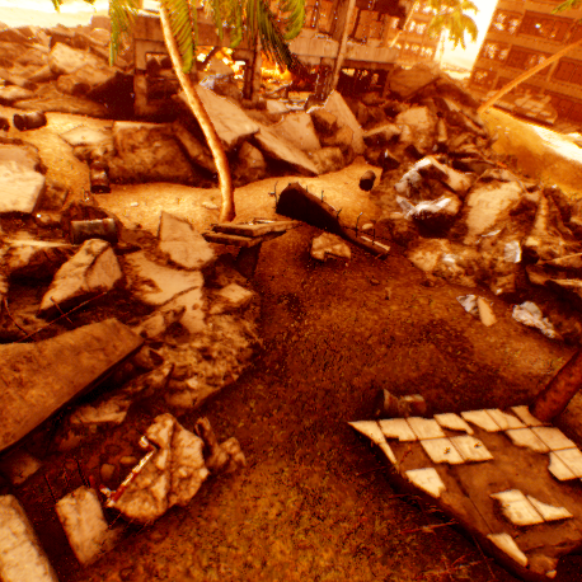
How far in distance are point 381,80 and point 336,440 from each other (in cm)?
2197

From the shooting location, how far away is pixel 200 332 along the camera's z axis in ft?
27.0

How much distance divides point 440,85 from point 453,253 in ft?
63.6

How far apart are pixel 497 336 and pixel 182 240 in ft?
25.6

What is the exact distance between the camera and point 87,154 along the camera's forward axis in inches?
521

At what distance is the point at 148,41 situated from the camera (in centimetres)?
1309

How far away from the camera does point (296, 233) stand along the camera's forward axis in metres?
11.7

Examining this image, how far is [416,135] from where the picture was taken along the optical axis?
18.9 metres

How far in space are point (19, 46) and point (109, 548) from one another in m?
23.0

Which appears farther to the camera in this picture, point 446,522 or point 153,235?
point 153,235

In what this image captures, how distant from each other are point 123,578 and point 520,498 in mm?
5327

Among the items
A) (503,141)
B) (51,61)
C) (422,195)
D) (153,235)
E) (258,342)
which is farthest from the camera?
(503,141)

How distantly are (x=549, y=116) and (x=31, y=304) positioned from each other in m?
44.0

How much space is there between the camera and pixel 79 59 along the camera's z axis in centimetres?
1769

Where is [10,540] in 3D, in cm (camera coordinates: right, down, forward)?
(-293, 262, 465)

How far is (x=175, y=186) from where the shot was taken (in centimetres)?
1354

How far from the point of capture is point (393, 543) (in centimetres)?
565

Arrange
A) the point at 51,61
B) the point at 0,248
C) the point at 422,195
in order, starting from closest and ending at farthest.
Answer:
the point at 0,248 < the point at 422,195 < the point at 51,61

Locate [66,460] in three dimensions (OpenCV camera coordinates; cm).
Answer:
(-290, 219, 564)

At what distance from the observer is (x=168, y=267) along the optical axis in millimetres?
8945

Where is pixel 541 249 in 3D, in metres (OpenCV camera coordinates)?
(7.16, -1.19, 11.04)

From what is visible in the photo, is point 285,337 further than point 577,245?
No

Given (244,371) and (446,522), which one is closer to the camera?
(446,522)
